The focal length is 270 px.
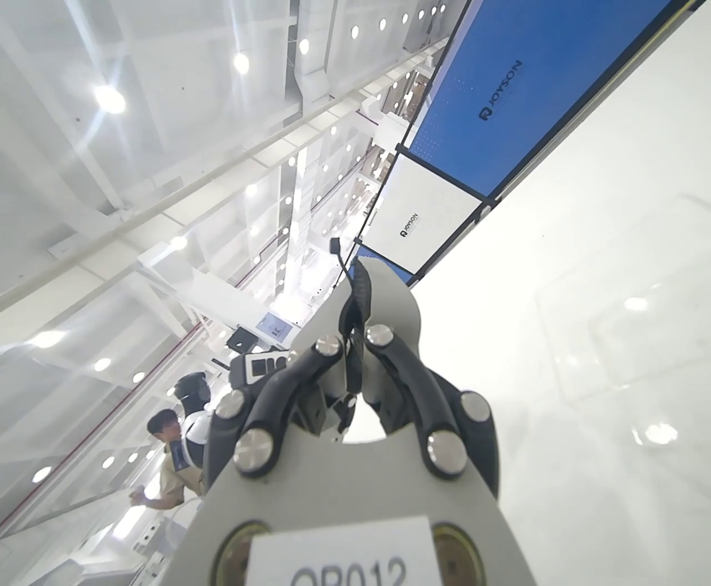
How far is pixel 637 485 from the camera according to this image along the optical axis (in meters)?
0.119

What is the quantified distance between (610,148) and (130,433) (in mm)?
9336

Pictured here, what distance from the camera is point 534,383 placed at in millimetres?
207

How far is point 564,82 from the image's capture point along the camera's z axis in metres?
1.589

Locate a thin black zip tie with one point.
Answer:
(335, 246)

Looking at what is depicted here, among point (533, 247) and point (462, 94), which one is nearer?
point (533, 247)

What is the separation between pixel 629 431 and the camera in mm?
134

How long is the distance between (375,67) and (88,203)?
7.912 metres

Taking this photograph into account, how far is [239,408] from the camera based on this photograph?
0.239ft

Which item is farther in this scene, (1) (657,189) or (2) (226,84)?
(2) (226,84)

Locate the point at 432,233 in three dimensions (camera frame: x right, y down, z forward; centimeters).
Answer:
(75.9, -47.8, 260.3)

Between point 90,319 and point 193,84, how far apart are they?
15.635ft

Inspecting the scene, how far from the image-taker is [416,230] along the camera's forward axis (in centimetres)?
264.4

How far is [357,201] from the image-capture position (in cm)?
810.7

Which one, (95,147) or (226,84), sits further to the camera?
(226,84)

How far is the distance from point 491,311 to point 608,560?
0.780 feet

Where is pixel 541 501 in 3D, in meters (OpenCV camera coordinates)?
(0.111, 0.136, 0.153)

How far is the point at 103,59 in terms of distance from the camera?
3.404 meters
